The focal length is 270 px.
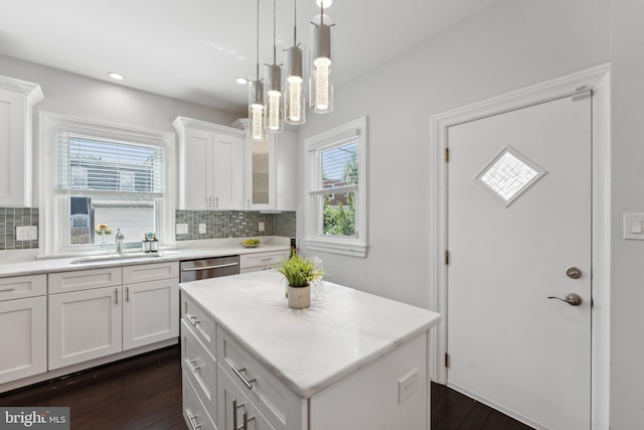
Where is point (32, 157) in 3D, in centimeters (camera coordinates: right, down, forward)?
(-270, -53, 256)

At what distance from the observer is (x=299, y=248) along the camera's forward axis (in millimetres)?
3744

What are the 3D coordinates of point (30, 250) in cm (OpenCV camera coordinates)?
(-270, 33, 255)

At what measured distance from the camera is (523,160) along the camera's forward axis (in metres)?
1.74

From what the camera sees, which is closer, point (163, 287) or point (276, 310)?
point (276, 310)

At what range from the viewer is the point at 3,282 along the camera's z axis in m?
2.02

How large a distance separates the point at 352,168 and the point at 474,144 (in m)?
1.30

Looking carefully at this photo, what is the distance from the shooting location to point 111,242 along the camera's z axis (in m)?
2.97

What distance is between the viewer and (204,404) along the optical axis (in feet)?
4.49

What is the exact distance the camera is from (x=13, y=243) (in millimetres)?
2477

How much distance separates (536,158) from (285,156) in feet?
9.09

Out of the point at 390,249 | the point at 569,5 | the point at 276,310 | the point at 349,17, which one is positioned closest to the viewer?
the point at 276,310

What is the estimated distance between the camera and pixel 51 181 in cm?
268

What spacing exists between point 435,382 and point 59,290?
3.12m

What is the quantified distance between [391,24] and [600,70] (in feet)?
4.37

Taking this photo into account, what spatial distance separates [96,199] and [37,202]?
43 cm

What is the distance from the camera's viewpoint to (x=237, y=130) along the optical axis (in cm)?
353

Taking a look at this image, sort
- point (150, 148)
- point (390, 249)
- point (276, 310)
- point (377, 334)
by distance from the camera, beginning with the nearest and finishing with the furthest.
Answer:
point (377, 334), point (276, 310), point (390, 249), point (150, 148)

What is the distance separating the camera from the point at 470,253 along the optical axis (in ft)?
6.61

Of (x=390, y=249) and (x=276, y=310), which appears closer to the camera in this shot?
(x=276, y=310)

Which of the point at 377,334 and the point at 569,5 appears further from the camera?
the point at 569,5

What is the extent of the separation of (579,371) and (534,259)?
633 mm

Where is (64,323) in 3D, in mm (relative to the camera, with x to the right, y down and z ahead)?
(-2114, 894, 2256)
